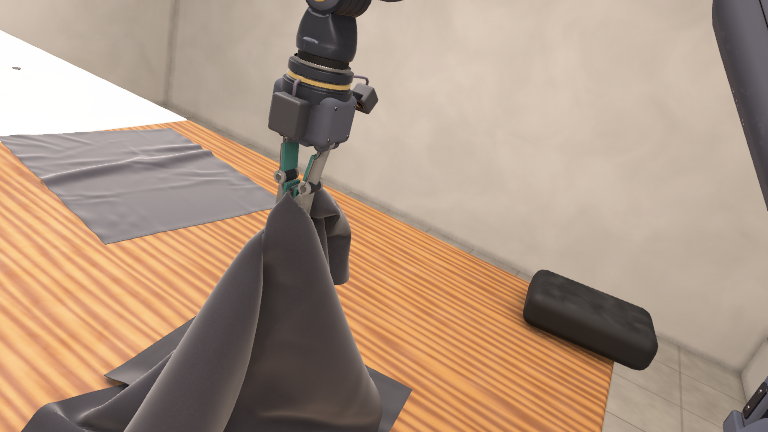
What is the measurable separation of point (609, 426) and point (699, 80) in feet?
5.258

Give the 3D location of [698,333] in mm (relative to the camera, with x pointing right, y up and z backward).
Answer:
(1626, -607, -2623)

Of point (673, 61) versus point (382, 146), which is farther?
point (382, 146)

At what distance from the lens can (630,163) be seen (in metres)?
2.572

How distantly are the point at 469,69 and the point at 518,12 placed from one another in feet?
1.251

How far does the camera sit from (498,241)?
3015mm

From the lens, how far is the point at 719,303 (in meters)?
2.542

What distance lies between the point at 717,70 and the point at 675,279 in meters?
1.034

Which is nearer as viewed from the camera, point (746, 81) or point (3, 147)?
point (746, 81)

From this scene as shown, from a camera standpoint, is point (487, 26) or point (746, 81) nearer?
point (746, 81)

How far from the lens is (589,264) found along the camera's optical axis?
2797 mm

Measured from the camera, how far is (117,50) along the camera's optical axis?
138.00 inches

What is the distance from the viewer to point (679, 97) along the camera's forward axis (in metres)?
2.401

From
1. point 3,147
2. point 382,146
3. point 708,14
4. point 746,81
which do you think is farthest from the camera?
point 382,146

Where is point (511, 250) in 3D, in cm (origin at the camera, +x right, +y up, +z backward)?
(75.1, -20.3, -299.0)

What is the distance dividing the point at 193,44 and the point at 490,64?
7.429 ft

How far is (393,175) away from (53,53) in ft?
7.362

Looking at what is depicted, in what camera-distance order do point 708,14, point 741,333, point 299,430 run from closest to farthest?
point 299,430, point 708,14, point 741,333

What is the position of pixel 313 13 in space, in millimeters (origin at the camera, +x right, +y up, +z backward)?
(-63, 182, -455)

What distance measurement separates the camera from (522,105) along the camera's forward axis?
2751mm

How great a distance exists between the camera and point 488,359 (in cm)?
92.1

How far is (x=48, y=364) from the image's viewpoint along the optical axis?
0.668 metres

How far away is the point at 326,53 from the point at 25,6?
3341 millimetres
